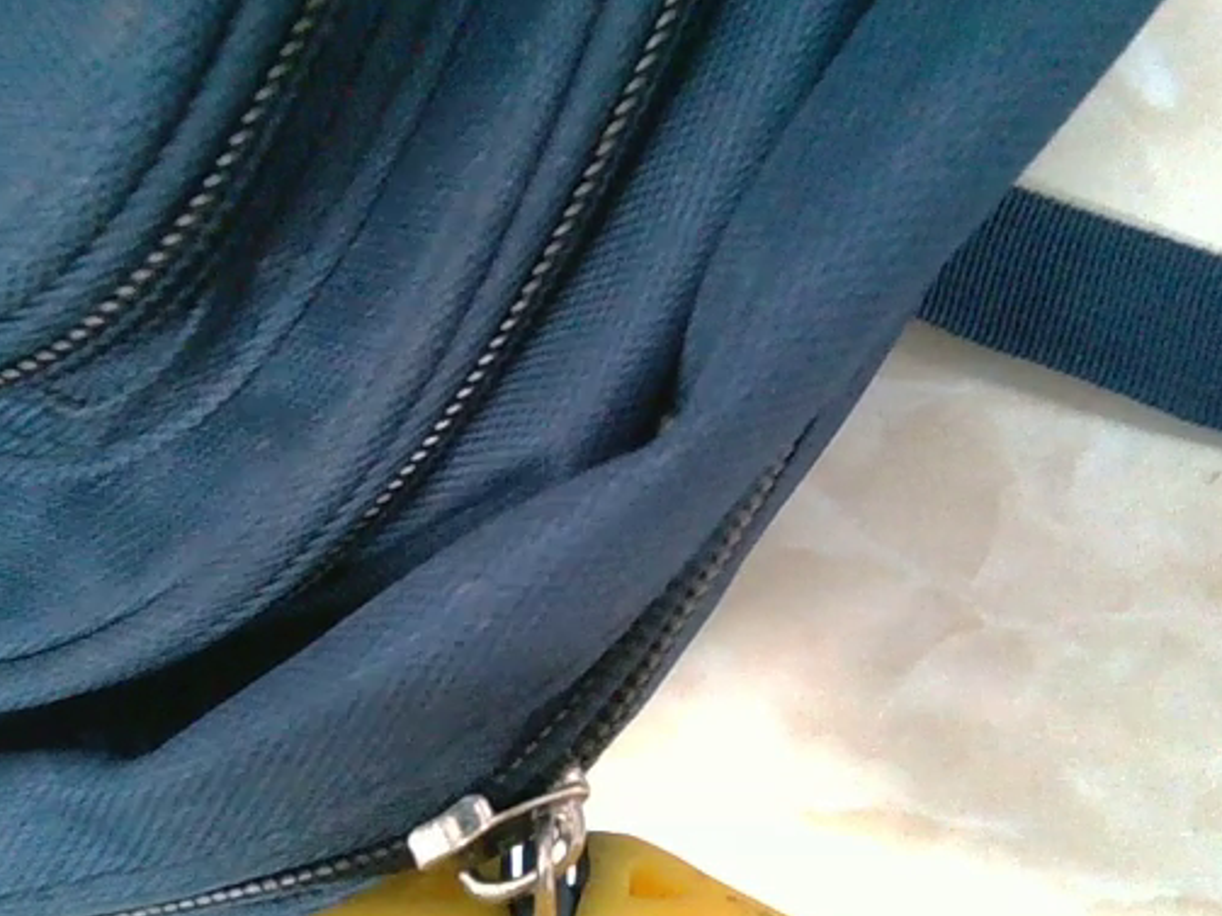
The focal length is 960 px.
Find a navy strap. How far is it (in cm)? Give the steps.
Location: (1203, 336)
Edges: (1116, 389), (1163, 238)
Apparent span = sqrt((1163 - 1116)^2 + (389 - 238)^2) = 158 px
True span ≈ 2.1 cm
Depth = focal length * true span / apparent span = 960 * 2.1 / 158 = 12.8 cm
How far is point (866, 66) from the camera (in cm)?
7.9
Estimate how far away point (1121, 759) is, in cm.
13.1
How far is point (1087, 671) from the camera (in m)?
0.133
